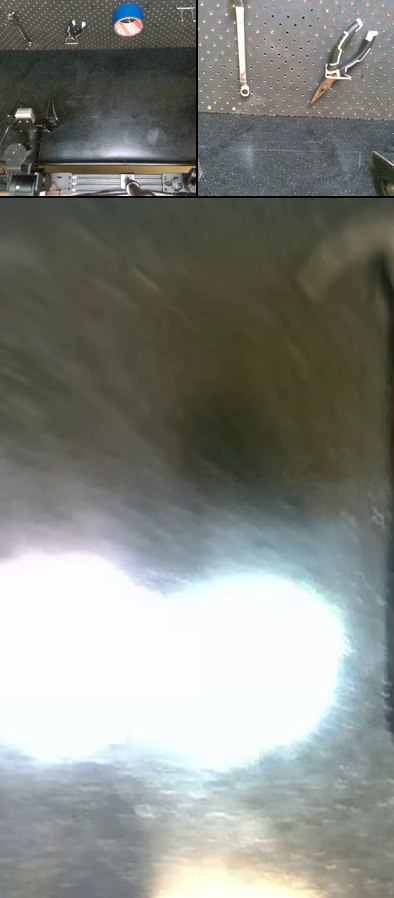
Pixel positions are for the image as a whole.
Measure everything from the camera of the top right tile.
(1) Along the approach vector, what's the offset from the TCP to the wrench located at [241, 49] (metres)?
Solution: About 0.241 m, forward only.
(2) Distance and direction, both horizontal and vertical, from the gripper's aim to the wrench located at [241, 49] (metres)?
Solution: Roughly 0.086 m to the left and 0.013 m up.
